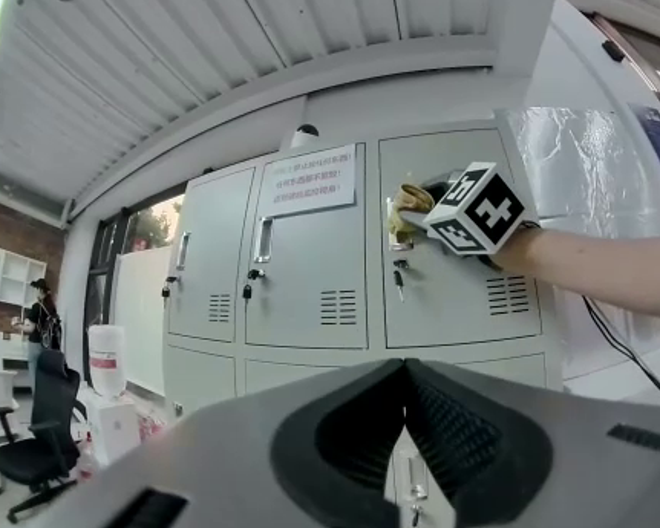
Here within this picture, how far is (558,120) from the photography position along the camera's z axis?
34.6cm

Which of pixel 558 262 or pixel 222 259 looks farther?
pixel 222 259

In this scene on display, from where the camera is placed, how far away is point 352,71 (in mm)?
1045

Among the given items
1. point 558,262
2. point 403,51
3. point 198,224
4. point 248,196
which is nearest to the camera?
point 558,262

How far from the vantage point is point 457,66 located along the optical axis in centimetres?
86.6

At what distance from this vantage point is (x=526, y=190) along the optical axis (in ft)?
1.019

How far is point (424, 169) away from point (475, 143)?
0.409 feet

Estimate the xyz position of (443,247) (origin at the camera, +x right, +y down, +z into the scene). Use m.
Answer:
(0.191, -0.028, 0.360)

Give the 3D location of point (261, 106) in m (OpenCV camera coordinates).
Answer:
(-0.494, -0.991, 1.346)

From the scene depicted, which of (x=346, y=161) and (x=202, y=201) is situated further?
(x=202, y=201)

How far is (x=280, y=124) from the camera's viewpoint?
1320mm

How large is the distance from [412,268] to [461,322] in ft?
0.401

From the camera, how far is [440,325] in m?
0.338

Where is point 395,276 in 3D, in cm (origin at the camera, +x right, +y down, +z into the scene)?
(10.2, 2.0, 35.1)

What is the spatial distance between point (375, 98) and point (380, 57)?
0.238 metres

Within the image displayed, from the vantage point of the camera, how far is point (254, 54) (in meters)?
1.137

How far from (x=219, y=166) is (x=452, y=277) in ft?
6.720

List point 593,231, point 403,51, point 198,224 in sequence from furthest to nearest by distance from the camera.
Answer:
point 403,51 → point 198,224 → point 593,231

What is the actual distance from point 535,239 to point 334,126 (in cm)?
120.8

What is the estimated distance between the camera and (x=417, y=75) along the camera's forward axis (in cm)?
99.5

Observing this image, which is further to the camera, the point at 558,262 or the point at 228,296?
the point at 228,296

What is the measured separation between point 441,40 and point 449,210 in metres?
1.404

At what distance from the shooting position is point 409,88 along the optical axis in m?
0.997
